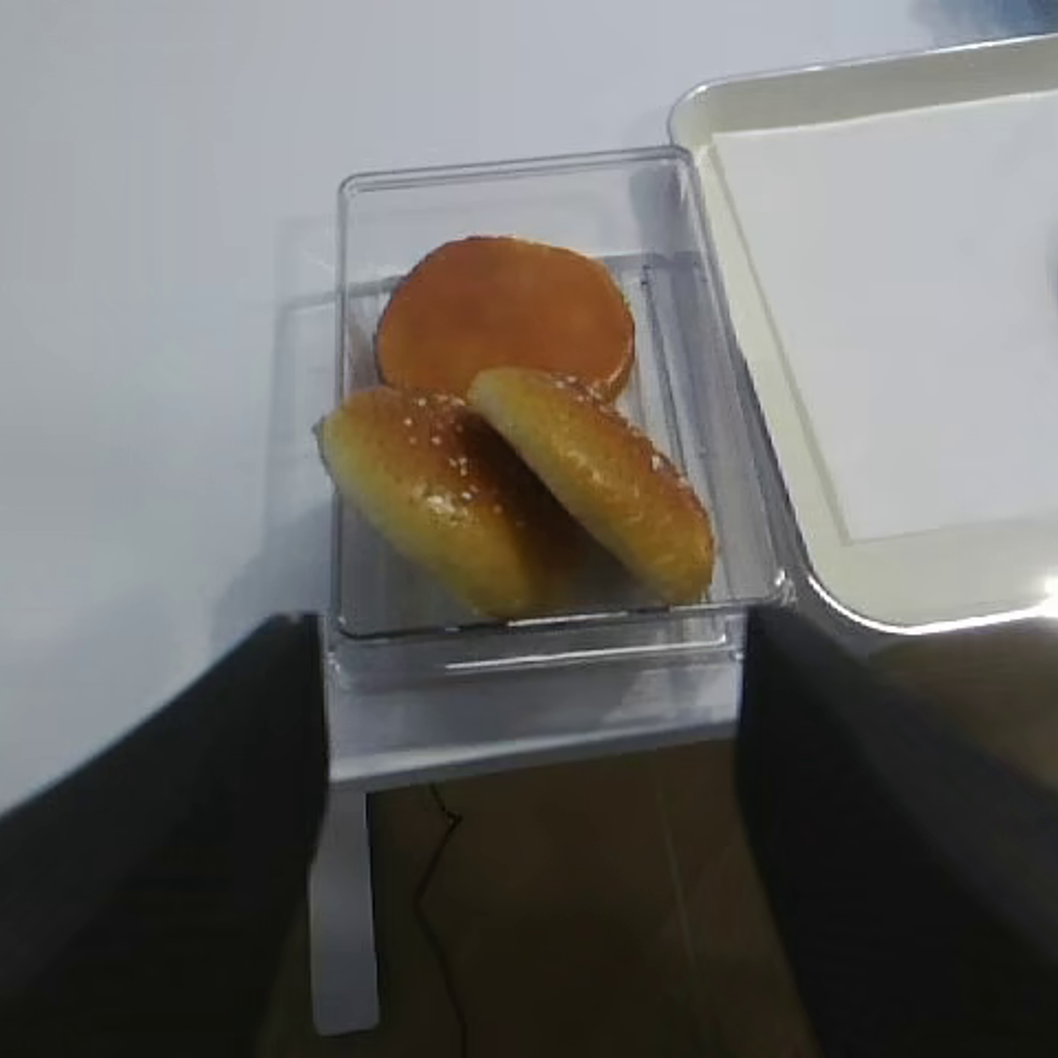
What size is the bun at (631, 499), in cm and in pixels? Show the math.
Real size ≈ 8.6 cm
Opposite edges: (501, 369), (711, 579)
Size in the image = √((711 − 501)² + (579 − 369)²) = 297 px
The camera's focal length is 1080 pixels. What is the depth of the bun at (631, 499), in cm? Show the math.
Depth = focal length × real size / size in the image = 1080 × 8.6 / 297 = 31.3 cm
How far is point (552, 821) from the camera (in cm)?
111.5
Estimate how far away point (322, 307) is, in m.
0.437
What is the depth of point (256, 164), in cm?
48.3
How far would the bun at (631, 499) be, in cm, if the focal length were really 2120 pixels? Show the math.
Depth = focal length × real size / size in the image = 2120 × 8.6 / 297 = 61.4 cm
